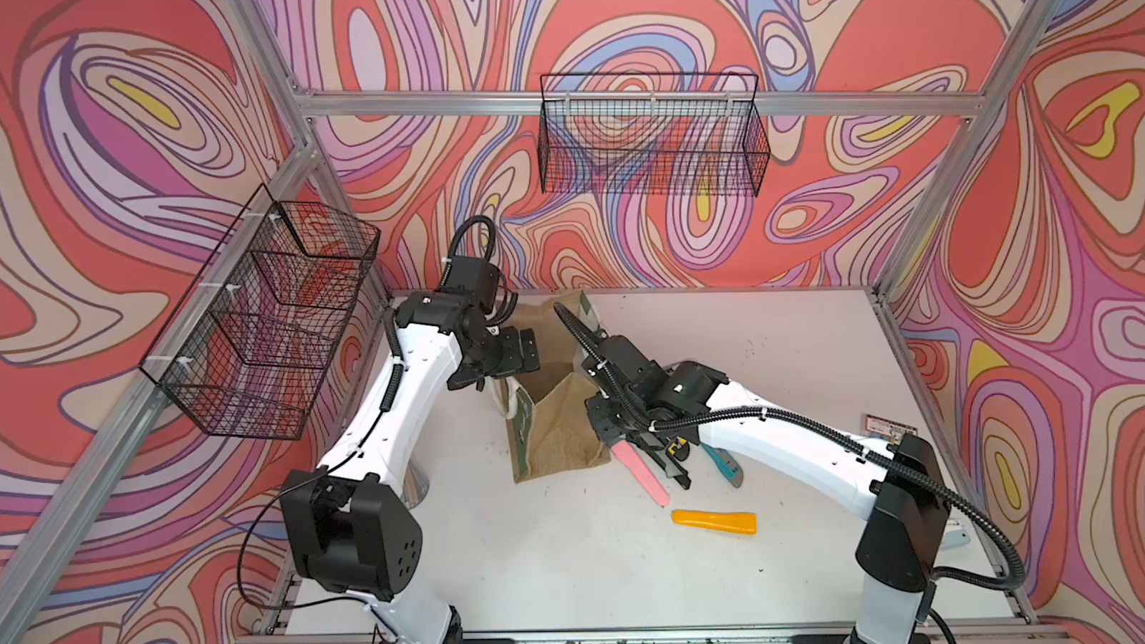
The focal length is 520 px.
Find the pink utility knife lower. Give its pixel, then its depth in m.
(627, 453), 0.959 m
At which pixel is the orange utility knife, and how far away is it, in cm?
(723, 522), 87.4 cm
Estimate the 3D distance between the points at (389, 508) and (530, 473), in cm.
47.9
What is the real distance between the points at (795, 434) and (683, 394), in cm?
12.0
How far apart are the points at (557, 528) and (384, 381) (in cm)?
48.4
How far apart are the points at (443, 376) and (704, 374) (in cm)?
28.1
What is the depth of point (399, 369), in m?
0.512
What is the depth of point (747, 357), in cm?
111.2
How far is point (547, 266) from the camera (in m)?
1.212
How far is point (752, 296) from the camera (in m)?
1.241
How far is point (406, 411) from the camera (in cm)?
49.4
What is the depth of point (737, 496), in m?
0.919
